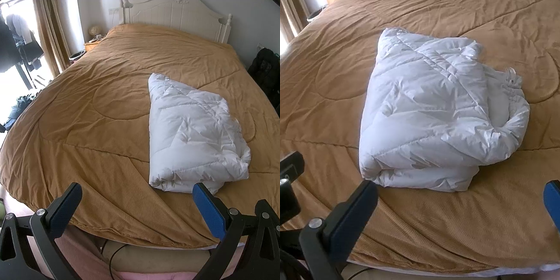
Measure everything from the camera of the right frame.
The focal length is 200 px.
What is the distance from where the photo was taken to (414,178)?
13.69 inches

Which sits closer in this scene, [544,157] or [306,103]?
[544,157]

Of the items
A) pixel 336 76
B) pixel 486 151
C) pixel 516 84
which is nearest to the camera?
pixel 486 151

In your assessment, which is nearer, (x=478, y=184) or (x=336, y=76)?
(x=478, y=184)

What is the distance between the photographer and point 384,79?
1.262 ft

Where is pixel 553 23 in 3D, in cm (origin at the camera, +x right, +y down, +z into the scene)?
(55.5, -50.3, 59.0)

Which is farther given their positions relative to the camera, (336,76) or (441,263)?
(336,76)

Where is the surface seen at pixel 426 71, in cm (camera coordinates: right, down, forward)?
(1.0, -12.9, 35.8)

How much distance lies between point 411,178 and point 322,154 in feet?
0.785

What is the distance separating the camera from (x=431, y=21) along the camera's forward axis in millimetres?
661

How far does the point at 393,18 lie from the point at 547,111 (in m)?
0.684

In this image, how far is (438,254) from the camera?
0.318 m

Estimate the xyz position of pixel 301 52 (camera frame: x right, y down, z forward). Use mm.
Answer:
(-525, -346, 667)

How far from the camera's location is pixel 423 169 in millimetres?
335

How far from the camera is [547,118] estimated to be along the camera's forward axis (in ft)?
1.303

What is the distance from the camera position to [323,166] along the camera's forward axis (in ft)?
1.373

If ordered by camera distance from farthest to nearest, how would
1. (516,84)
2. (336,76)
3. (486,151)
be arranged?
(336,76) → (516,84) → (486,151)

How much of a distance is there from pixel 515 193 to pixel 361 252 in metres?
0.326

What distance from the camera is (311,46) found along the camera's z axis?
0.677 meters

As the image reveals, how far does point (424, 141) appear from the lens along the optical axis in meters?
0.291

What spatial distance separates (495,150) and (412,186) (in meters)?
0.168

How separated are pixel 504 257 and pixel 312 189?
1.371 ft

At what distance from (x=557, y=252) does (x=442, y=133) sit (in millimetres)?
319
